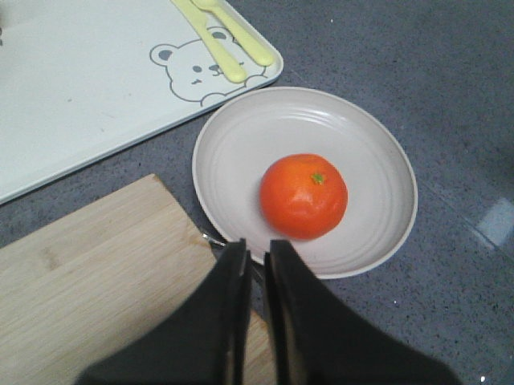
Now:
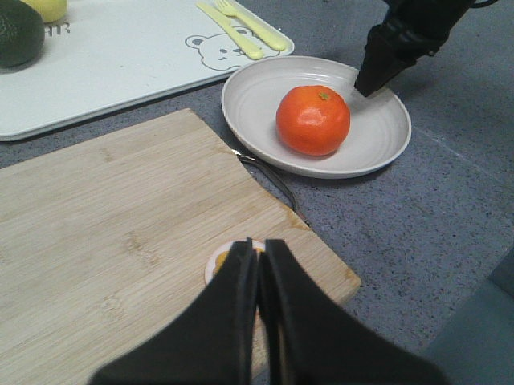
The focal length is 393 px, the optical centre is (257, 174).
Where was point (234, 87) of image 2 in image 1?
[210, 136]
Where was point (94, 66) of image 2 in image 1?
[36, 101]
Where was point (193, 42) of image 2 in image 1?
[160, 55]
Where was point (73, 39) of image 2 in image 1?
[8, 56]
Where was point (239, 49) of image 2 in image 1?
[216, 65]
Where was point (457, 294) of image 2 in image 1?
out of view
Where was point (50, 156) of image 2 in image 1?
out of view
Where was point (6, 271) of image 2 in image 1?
out of view
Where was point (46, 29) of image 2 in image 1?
out of view
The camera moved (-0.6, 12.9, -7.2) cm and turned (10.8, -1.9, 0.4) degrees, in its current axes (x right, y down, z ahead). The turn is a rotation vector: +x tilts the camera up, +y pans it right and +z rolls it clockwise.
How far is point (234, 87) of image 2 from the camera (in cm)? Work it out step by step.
Same point in image 1: (210, 136)
Lens distortion: small
With the camera's turn undone = (210, 136) rotated by (-10.8, 1.9, -0.4) degrees = (223, 211)
Parallax in y = 211 - 87 = 124 px
Pixels from centre = 211 - 174 = 37 px
Depth = (focal length * move down - pixels from centre * move ahead) / parallax = (393 * 12.9 - 37 * (-7.2)) / 124 = (5069.7 - (-266.4)) / 124 = 5336.1 / 124 = 43.0 cm
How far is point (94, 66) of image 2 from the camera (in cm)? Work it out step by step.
Same point in image 1: (36, 101)
Lens distortion: small
With the camera's turn undone = (36, 101) rotated by (-10.8, 1.9, -0.4) degrees = (56, 178)
Parallax in y = 178 - 66 = 112 px
Pixels from centre = 178 - 174 = 4 px
Depth = (focal length * move down - pixels from centre * move ahead) / parallax = (393 * 12.9 - 4 * (-7.2)) / 112 = (5069.7 - (-28.8)) / 112 = 5098.5 / 112 = 45.5 cm
